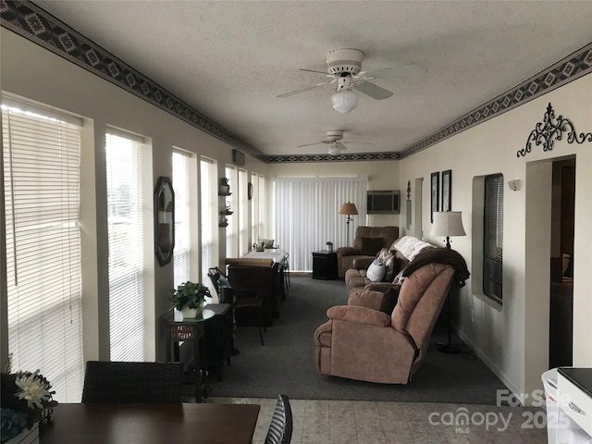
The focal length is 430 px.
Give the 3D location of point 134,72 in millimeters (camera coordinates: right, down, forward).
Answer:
(-1139, -1054, 3057)

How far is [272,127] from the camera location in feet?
18.1

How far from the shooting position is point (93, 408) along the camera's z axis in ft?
6.13

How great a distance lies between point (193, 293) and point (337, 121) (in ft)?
8.98

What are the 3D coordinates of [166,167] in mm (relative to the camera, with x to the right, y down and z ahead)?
(-1116, -465, 3719)

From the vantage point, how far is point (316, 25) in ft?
7.32

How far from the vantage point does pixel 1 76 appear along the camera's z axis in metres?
1.87

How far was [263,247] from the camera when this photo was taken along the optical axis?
7301 mm

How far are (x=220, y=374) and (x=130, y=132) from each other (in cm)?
228

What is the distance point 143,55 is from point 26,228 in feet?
4.20

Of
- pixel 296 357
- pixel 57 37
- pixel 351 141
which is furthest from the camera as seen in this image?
pixel 351 141

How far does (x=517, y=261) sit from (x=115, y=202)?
10.6 feet

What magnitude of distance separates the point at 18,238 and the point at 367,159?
764 centimetres

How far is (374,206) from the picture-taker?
29.3ft

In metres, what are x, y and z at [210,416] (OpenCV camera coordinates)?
(-0.35, 0.80, 1.79)

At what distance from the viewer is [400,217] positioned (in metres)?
8.83

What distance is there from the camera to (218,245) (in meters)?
5.42

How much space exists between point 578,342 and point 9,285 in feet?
10.7

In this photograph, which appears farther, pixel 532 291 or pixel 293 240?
pixel 293 240

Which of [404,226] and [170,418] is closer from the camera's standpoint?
[170,418]

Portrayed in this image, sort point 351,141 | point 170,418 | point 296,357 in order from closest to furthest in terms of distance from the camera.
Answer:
point 170,418
point 296,357
point 351,141

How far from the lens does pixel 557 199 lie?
4.42 meters

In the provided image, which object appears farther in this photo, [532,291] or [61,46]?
[532,291]
